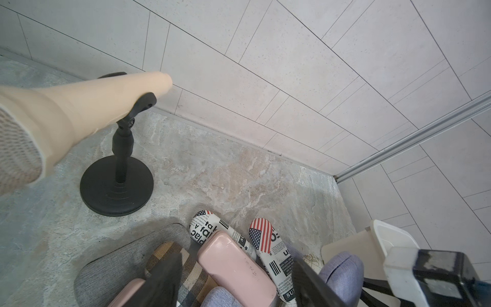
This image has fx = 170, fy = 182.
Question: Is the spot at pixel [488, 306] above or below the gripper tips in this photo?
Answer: below

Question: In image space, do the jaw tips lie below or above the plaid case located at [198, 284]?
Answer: above

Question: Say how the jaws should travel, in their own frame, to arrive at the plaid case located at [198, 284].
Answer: 63 millimeters to the left, 195 millimeters down and 96 millimeters forward

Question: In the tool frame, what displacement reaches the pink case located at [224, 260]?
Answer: 26 millimeters to the left, 199 millimeters down and 137 millimeters forward

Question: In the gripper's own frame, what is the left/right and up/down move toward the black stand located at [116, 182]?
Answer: 218 millimeters to the left and 82 millimeters down

